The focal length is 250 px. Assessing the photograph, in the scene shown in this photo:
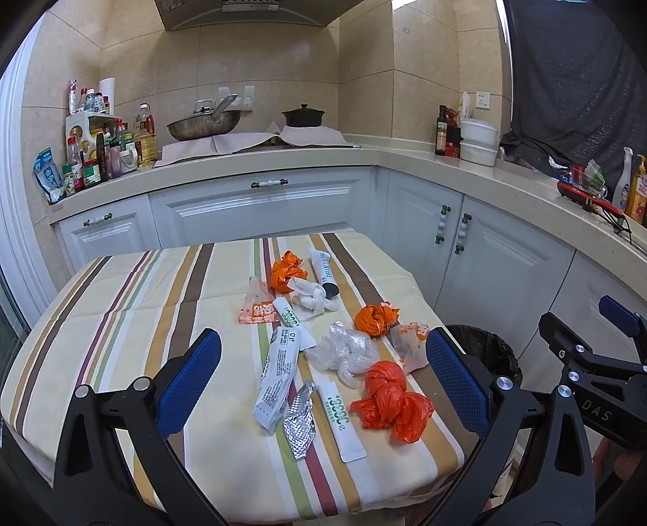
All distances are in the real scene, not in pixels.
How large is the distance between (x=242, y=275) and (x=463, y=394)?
40.7 centimetres

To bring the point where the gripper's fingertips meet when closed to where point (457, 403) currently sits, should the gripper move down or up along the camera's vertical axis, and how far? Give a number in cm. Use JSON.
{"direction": "down", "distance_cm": 1.9}

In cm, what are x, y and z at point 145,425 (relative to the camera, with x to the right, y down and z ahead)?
(-5.1, 4.7, 4.5)

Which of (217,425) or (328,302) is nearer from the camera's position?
(217,425)

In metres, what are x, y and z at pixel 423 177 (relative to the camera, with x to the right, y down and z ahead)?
(0.294, -0.250, 0.670)

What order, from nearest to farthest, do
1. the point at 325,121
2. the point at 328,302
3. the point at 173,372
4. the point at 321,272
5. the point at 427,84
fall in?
the point at 173,372 → the point at 328,302 → the point at 321,272 → the point at 427,84 → the point at 325,121

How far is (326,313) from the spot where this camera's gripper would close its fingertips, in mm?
219

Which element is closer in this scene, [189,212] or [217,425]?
[217,425]

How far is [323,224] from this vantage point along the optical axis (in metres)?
0.906

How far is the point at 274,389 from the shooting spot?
0.204 metres

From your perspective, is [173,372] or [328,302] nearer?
[173,372]

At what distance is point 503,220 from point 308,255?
46.4 centimetres

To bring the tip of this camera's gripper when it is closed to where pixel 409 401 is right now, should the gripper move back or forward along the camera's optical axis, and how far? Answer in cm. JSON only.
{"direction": "forward", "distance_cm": 5.4}

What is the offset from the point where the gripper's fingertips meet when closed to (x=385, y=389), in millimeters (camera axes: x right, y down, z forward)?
(54, 78, 66)

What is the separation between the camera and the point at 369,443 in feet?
0.601

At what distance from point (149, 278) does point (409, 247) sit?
30.42 inches

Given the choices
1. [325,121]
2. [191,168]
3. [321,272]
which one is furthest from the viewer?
[325,121]

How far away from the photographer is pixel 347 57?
1006mm

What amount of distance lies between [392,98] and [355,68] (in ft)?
1.173

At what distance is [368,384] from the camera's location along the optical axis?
0.214 m

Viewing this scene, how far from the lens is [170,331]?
0.967 feet

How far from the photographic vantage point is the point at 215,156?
663 millimetres

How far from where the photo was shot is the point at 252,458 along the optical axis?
6.51 inches

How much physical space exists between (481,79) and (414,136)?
1.674ft

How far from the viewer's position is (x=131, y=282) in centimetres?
39.1

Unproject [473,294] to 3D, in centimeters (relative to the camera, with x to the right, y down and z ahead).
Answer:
(41.6, 9.1, 60.7)

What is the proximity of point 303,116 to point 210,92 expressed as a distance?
0.521 metres
